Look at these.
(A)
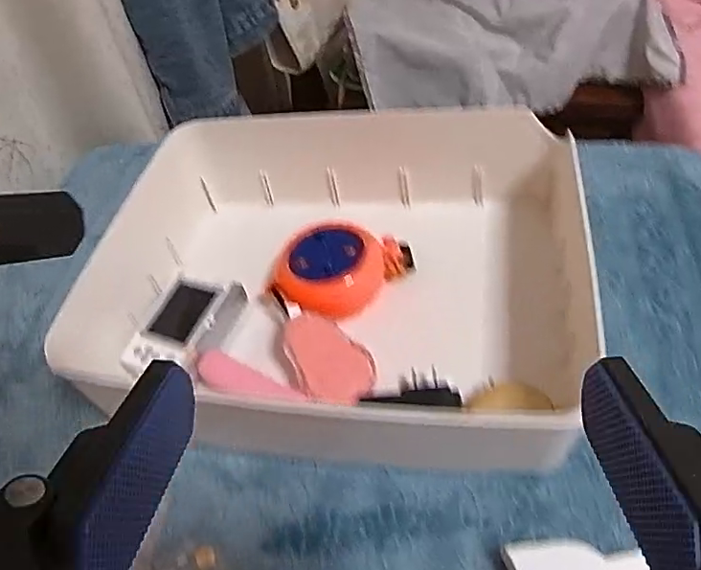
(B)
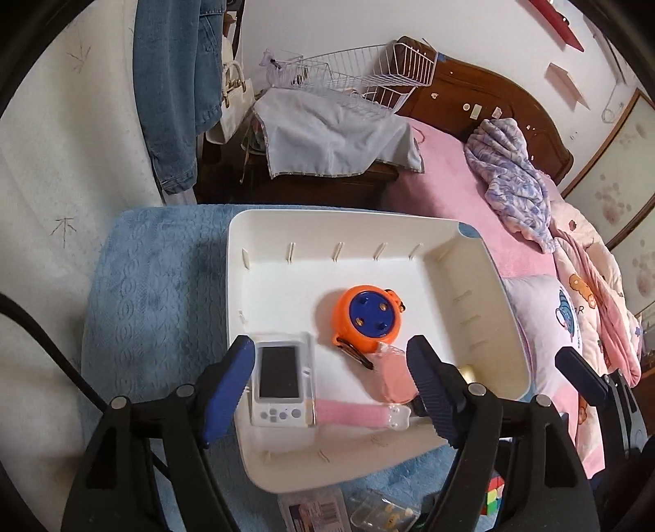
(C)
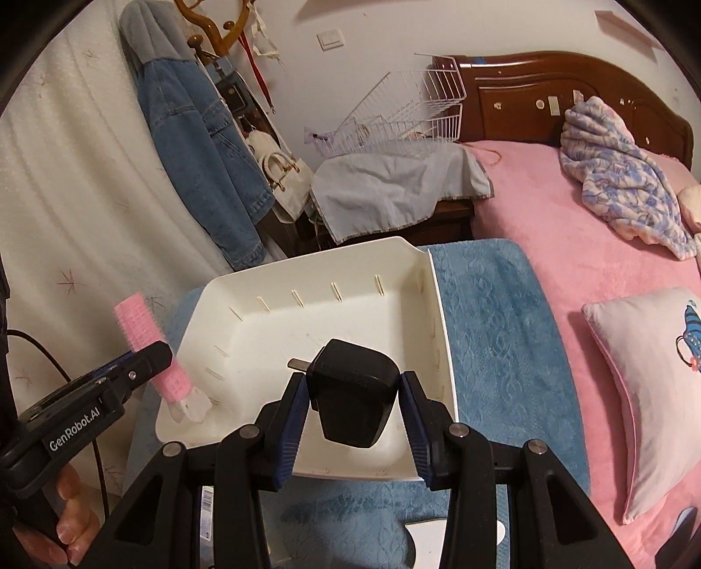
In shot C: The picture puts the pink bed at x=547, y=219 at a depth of 518 mm.
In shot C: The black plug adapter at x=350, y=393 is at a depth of 109 mm.
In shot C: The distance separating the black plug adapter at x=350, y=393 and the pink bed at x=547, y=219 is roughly 683 mm.
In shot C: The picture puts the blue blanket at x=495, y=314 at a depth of 294 mm.
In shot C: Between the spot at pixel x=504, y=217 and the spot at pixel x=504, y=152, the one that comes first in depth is the spot at pixel x=504, y=217.
